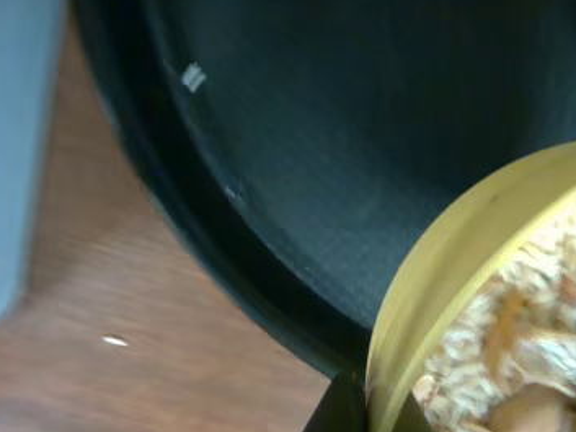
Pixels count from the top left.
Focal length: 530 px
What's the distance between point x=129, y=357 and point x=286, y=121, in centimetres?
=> 11.9 centimetres
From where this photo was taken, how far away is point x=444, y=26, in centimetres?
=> 17.3 centimetres
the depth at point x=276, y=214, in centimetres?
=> 20.0 centimetres
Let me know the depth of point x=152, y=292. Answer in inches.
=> 8.7 inches
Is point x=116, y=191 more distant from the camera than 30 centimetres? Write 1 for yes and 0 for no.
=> 0
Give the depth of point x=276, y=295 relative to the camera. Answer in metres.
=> 0.197 metres
